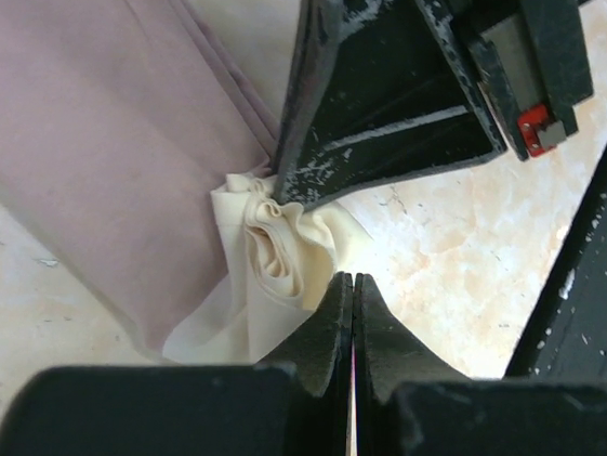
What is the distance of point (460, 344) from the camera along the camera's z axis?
0.202m

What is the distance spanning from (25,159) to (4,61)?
0.104ft

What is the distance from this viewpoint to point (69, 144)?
0.160m

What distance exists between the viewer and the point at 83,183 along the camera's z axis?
160 mm

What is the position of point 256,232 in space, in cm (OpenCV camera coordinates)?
(-1.5, 0.1, 15.4)

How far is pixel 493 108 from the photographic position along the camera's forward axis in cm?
11.5

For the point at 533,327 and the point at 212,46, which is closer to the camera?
the point at 212,46

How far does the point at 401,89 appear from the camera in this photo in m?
0.128

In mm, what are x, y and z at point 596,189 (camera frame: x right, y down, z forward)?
(164, -22, 244)

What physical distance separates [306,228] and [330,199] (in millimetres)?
16

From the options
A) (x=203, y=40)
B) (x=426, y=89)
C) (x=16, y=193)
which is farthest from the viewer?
(x=203, y=40)

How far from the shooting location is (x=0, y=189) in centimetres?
15.8

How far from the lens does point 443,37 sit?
0.102 metres

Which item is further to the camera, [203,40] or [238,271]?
[203,40]

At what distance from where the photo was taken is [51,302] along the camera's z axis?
6.20 inches

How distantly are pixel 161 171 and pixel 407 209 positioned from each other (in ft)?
0.333

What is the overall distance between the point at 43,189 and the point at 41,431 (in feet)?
0.462

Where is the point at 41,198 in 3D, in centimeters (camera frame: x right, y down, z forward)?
(-8.2, -0.9, 15.6)

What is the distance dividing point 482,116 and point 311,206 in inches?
2.71

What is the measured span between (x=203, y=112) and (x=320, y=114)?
0.061 metres

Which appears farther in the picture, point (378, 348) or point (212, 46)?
point (212, 46)

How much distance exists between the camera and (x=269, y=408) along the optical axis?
33 mm

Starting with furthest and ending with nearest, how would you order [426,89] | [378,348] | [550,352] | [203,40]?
[550,352]
[203,40]
[426,89]
[378,348]
